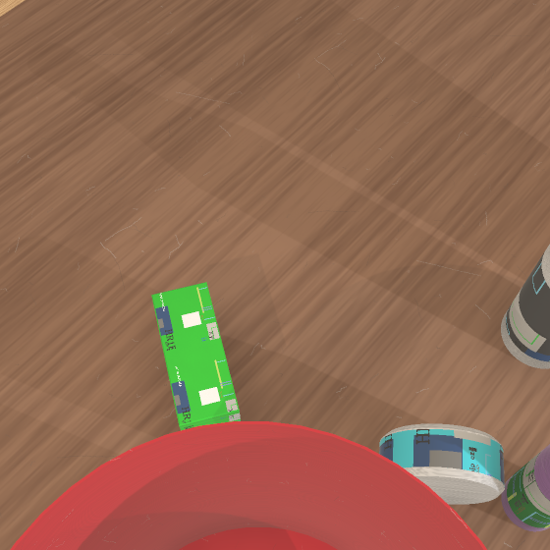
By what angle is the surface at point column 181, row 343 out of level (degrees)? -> 0
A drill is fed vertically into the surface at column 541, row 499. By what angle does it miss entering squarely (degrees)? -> 90
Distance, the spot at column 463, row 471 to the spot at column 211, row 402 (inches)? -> 7
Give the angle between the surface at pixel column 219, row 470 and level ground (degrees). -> 87
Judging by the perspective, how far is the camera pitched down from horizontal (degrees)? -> 61
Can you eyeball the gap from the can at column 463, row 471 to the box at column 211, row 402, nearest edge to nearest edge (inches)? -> 4
